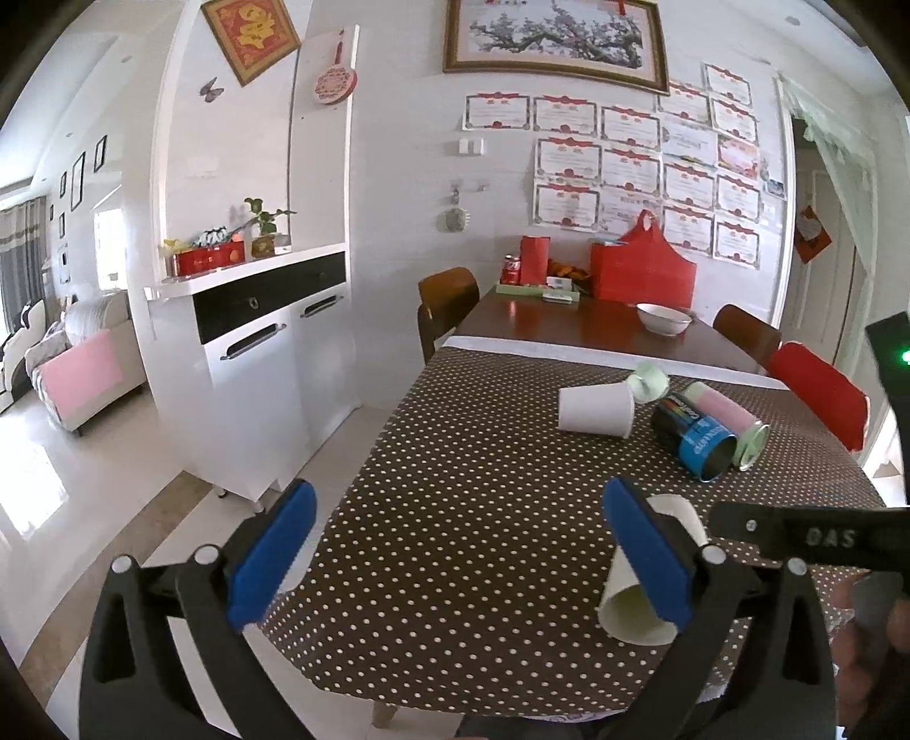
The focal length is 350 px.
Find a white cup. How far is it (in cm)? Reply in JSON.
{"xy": [589, 409], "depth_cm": 39.9}
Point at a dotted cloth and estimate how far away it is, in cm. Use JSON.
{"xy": [453, 584], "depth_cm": 24.0}
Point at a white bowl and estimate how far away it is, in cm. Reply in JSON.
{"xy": [661, 319], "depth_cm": 82.9}
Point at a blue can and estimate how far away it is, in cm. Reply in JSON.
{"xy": [697, 438], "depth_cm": 32.6}
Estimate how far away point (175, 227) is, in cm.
90.7
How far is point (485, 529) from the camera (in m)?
0.291
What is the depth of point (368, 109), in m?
1.254
